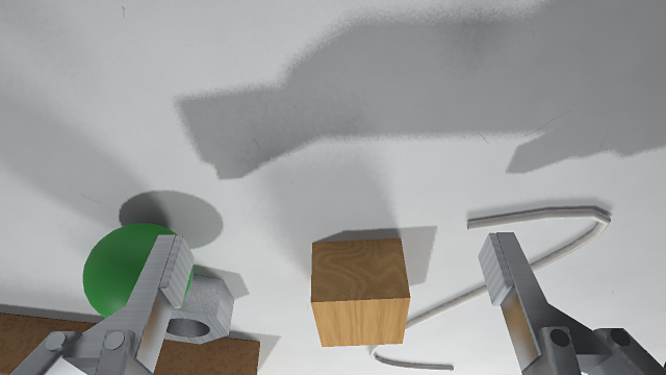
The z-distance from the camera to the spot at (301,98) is 0.12 metres.
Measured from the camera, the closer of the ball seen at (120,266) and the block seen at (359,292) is the ball.
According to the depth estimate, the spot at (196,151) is 0.14 metres from the camera.
